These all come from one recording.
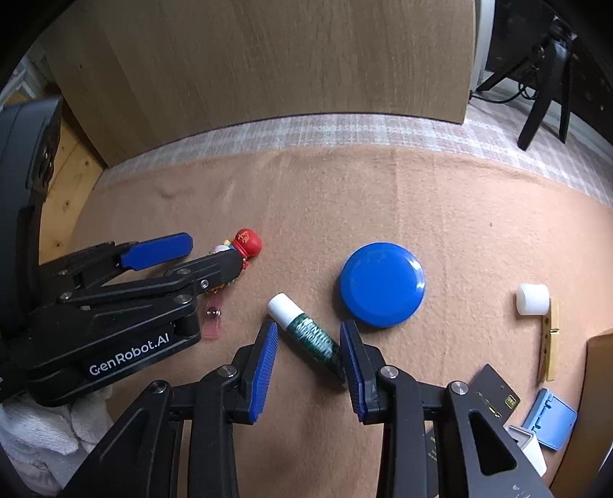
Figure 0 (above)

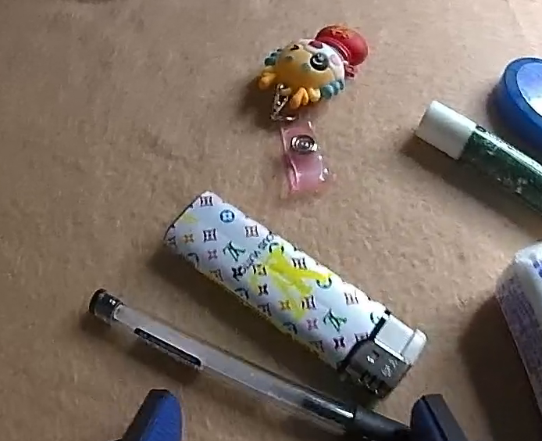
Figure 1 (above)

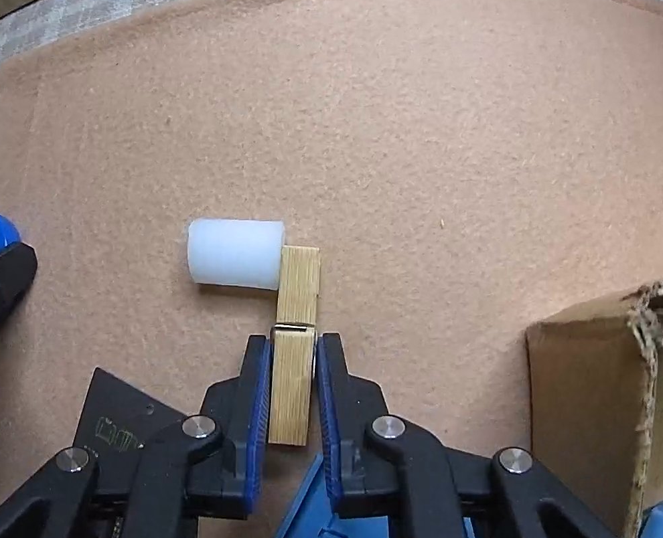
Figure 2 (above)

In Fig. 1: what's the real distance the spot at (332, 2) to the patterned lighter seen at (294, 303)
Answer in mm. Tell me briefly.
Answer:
Somewhere around 154 mm.
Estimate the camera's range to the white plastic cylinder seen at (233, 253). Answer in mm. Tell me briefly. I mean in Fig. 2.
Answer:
Maybe 119 mm.
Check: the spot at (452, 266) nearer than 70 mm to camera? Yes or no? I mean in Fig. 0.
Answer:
no
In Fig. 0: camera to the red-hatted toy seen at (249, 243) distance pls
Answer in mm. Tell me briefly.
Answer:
Around 153 mm.
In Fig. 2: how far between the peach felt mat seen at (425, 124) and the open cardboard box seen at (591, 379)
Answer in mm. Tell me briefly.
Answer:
Straight line: 99 mm.
